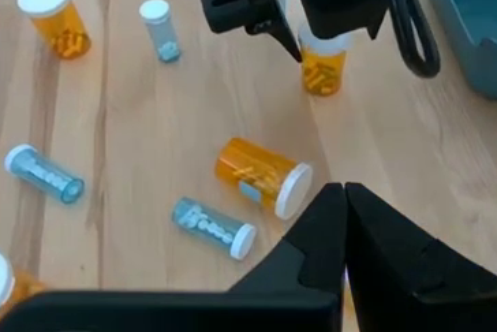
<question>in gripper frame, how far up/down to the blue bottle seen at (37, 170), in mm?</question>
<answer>103 millimeters down</answer>
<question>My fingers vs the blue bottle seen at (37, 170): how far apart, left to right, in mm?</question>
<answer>220 millimeters left</answer>
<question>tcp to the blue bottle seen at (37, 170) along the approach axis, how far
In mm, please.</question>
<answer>221 millimeters</answer>
